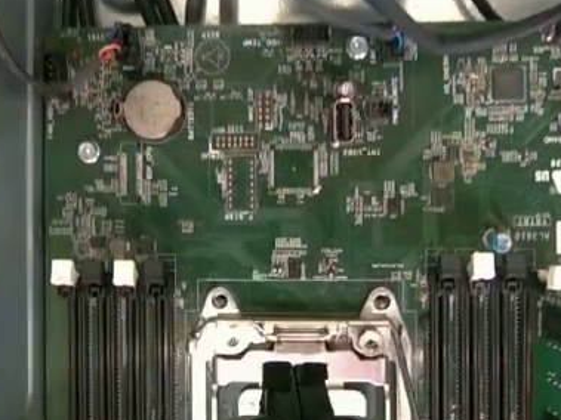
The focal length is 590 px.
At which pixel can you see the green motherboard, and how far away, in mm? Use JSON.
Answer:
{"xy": [384, 201], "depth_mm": 205}

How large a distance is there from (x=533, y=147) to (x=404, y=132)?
44 millimetres

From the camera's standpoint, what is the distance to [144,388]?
0.207 m

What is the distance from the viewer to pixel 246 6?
0.215 metres

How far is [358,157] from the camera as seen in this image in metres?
0.204

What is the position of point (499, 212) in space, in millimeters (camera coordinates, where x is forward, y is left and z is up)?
(204, -75, -1)

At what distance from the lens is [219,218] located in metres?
0.206

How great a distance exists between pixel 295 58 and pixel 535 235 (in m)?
0.103

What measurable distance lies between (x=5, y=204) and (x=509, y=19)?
17.8 centimetres

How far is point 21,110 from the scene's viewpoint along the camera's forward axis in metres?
0.192

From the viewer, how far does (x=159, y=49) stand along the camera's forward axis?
0.202m

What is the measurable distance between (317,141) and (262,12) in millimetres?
54

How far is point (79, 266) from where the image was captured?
203mm

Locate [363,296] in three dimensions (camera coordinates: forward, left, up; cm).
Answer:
(20.7, -2.8, -3.0)

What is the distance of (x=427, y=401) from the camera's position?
0.680 ft
